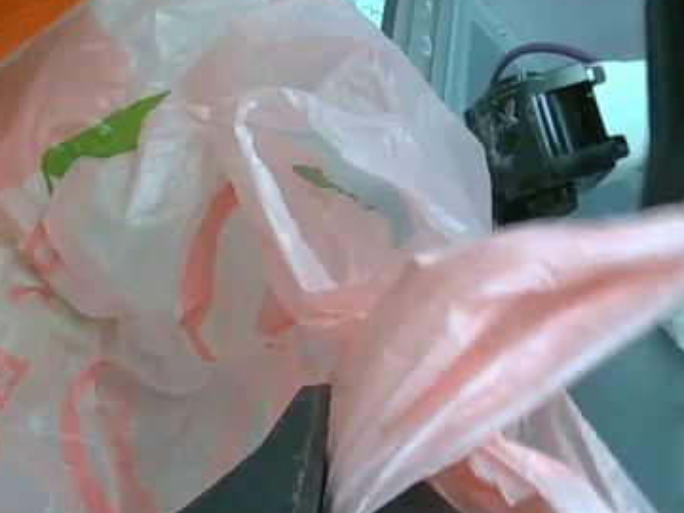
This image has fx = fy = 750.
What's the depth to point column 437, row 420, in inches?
3.8 in.
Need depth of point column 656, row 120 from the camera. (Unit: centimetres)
Somewhere near 14.8 cm.
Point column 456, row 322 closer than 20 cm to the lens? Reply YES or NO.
YES
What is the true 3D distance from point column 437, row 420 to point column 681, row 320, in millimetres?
My estimate is 777 mm.
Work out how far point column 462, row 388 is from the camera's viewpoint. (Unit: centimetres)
Maybe 9.8 cm.
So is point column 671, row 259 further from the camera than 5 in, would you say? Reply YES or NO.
NO
